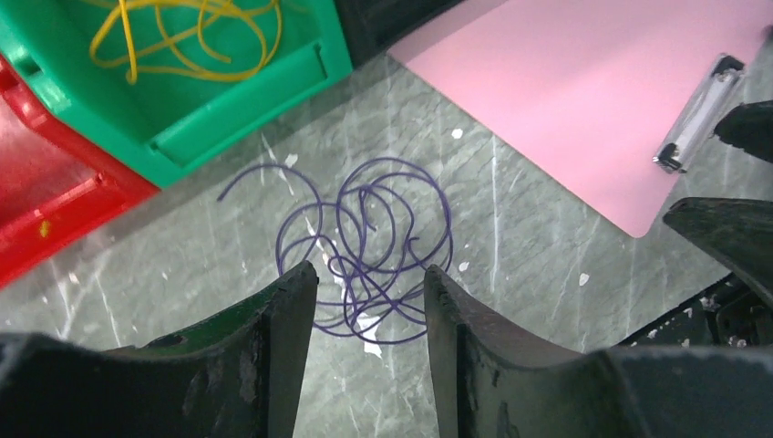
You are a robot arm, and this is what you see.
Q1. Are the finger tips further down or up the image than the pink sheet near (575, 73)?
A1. In the image, the finger tips appear further down.

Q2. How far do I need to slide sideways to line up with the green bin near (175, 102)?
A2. My estimate is 11.5 centimetres left.

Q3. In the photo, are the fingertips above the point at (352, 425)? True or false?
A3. True.

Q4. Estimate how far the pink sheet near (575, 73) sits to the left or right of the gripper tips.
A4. For the pink sheet near (575, 73): 14.1 centimetres right.

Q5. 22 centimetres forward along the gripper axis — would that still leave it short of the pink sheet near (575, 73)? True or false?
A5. false

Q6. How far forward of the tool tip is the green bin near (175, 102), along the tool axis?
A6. Roughly 11.1 centimetres.

